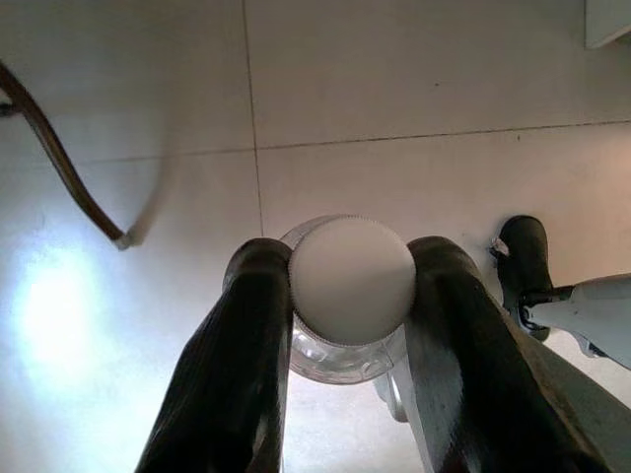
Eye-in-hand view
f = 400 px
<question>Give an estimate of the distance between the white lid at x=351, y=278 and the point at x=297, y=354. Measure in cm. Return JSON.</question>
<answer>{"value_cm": 3.4}</answer>
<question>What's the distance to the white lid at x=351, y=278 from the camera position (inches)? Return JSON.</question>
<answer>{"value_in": 3.3}</answer>
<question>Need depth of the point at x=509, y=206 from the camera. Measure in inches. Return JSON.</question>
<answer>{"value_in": 23.8}</answer>
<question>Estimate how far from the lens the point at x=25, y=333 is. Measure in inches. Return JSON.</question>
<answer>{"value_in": 26.4}</answer>
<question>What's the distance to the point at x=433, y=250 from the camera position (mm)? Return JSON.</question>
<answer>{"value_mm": 88}</answer>
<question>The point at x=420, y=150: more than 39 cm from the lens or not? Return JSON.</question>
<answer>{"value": true}</answer>
